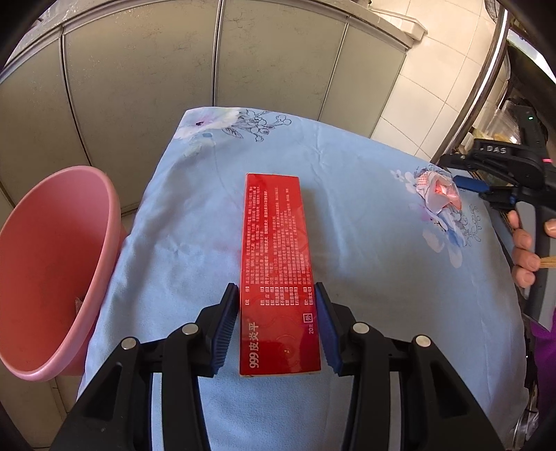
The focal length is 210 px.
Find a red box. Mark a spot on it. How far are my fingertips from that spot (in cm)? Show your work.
Where the fingertips would meet: at (276, 291), depth ≈ 13.1 cm
Red box: at (278, 309), depth ≈ 10.3 cm
Ahead = object depth - fingertip depth = 10.3 - 13.1 = -2.8 cm
Right of the fingertips ≈ 0.1 cm
Down from the fingertips ≈ 0.2 cm
Straight-line distance = √(ahead² + right² + down²) = √((-2.8)² + 0.1² + 0.2²) = 2.8 cm
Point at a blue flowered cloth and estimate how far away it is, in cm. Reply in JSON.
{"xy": [412, 271], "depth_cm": 16.2}
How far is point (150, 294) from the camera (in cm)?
11.3
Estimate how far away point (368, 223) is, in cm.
18.3
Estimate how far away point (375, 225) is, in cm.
18.4
